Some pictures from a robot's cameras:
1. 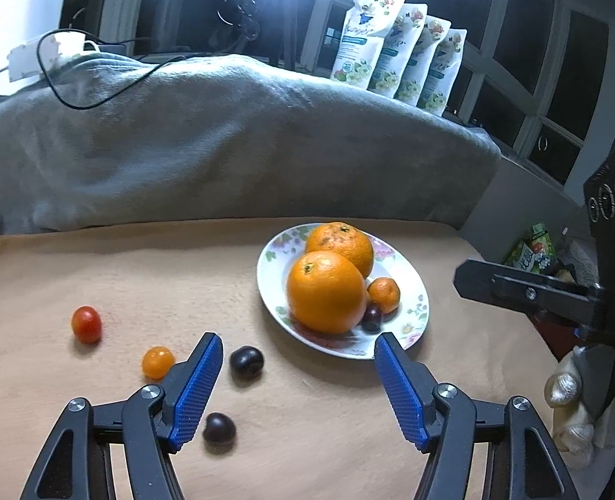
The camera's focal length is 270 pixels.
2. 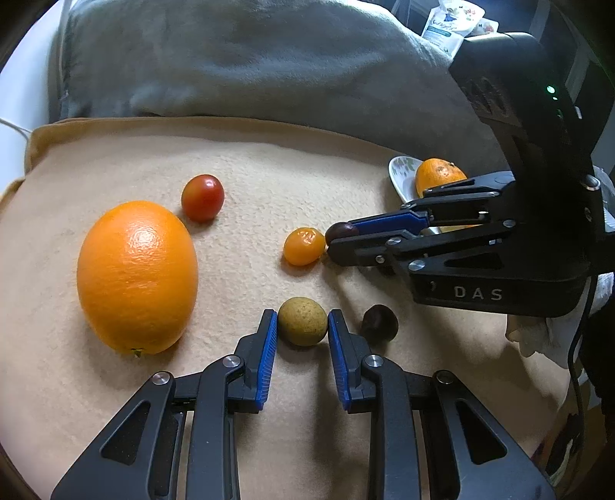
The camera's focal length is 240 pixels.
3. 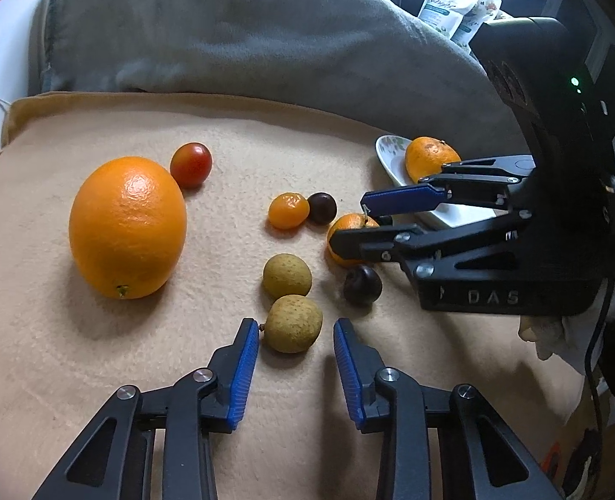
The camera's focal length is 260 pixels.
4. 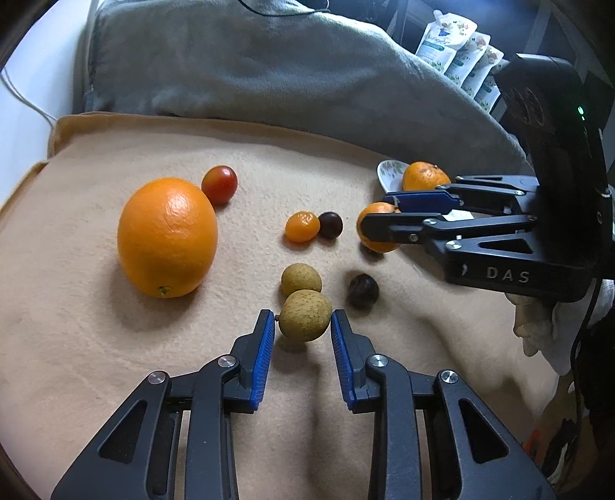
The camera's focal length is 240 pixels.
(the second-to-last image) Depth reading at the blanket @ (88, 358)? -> From where the picture was taken, the blanket @ (88, 358) is about 3.2in away.
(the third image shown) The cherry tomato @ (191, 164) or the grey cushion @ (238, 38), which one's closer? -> Comparing the grey cushion @ (238, 38) and the cherry tomato @ (191, 164), the smaller distance from the camera belongs to the cherry tomato.
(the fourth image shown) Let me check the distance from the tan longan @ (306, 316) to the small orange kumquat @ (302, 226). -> Going straight from the tan longan @ (306, 316) to the small orange kumquat @ (302, 226) covers 3.3in.
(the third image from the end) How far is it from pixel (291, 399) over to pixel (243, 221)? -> Pixel (291, 399) and pixel (243, 221) are 4.7in apart.
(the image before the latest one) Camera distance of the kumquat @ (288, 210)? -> Seen from the camera, the kumquat @ (288, 210) lies at a depth of 6.5in.
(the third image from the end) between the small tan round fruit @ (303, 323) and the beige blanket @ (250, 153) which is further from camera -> Between the small tan round fruit @ (303, 323) and the beige blanket @ (250, 153), the greater distance from the camera belongs to the beige blanket.
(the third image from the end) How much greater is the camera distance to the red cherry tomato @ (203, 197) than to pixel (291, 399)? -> The depth of the red cherry tomato @ (203, 197) minus the depth of pixel (291, 399) comes out to 1.5in.
